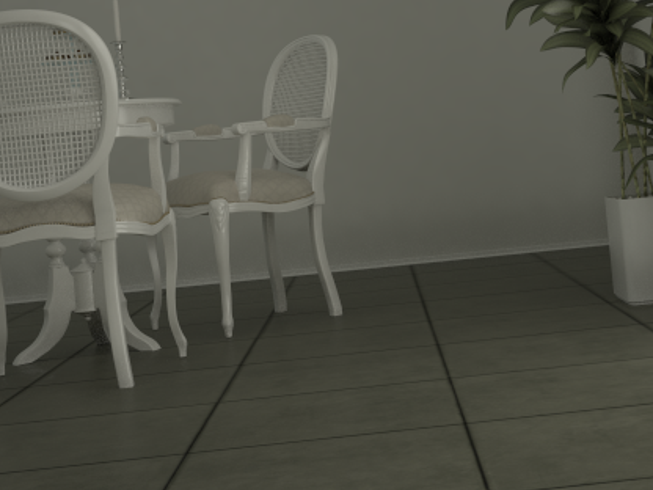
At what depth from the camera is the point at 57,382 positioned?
4247 mm

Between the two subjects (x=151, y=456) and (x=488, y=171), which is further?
(x=488, y=171)

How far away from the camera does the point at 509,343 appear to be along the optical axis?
405 cm

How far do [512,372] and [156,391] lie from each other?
3.22ft

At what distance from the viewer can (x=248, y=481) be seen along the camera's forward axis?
8.77 ft

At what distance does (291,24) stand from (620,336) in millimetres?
3576

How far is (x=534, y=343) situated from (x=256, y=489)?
5.16 feet

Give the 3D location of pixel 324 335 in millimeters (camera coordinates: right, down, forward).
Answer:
(-4, 295, 4671)

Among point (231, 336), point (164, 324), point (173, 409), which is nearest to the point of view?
point (173, 409)

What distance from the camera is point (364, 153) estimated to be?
710 cm

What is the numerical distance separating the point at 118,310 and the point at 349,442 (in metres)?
1.28

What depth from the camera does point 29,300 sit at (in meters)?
7.20

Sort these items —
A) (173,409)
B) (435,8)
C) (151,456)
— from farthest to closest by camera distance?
1. (435,8)
2. (173,409)
3. (151,456)

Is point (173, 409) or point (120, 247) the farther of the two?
point (120, 247)

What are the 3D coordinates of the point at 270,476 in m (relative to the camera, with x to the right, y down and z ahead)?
(-0.10, 0.43, 2.69)

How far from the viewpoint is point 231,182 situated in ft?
16.1

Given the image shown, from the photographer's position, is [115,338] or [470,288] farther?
[470,288]

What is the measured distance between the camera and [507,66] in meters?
7.05

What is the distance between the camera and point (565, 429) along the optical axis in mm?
2802

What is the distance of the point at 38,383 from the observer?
425 cm

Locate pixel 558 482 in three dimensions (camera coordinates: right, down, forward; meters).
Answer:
(0.39, 0.40, 2.39)

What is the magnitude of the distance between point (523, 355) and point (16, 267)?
13.1ft

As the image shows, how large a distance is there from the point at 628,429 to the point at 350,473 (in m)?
0.56
